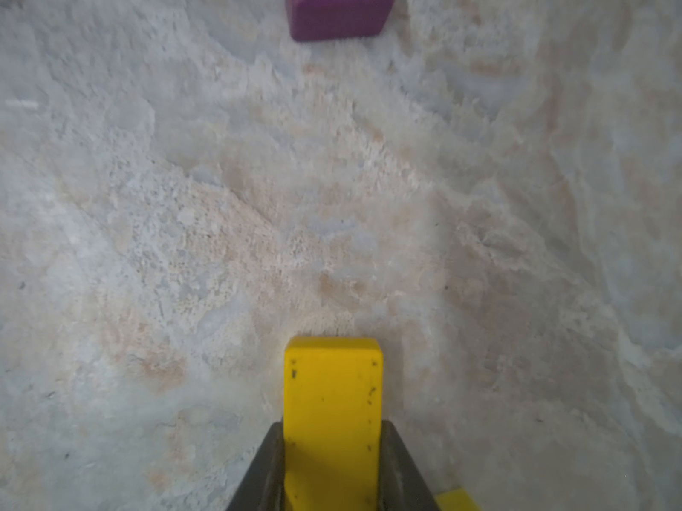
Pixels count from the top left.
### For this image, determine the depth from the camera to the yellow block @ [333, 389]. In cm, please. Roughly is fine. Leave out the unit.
8

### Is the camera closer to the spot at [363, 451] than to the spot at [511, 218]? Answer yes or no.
Yes.

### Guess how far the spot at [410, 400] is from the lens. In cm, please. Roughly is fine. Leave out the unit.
11

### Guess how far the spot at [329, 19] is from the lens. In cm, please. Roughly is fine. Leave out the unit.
9

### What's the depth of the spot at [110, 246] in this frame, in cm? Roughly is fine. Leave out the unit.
9

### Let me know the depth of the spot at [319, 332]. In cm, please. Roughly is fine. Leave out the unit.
10

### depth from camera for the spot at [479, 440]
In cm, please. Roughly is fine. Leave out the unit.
12

